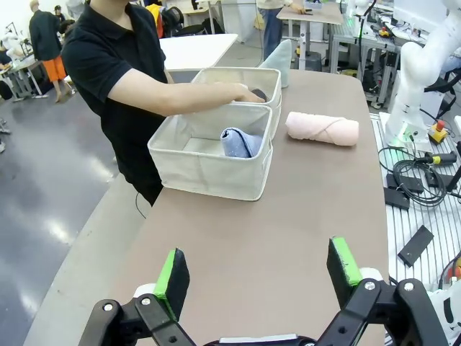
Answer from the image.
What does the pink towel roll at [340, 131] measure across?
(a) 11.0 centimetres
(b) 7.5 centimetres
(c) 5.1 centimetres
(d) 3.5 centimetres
b
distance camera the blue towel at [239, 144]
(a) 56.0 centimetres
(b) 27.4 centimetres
a
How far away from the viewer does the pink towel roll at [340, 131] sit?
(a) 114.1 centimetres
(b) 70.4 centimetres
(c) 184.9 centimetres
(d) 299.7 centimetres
b
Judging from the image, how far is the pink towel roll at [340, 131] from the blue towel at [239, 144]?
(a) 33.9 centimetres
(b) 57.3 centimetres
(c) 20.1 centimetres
a
